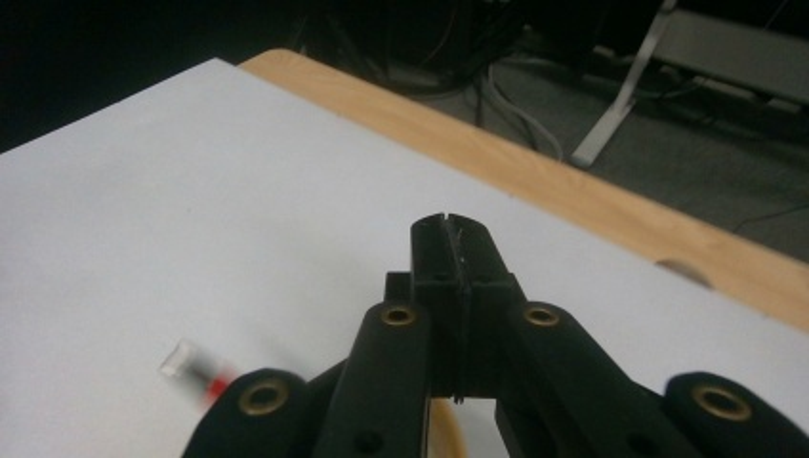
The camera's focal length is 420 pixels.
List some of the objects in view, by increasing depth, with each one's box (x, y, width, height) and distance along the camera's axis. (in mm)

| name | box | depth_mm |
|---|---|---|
| white metal desk leg | [570, 0, 105, 168] | 1412 |
| black cable | [635, 74, 69, 27] | 1692 |
| black cable | [473, 74, 12, 56] | 1768 |

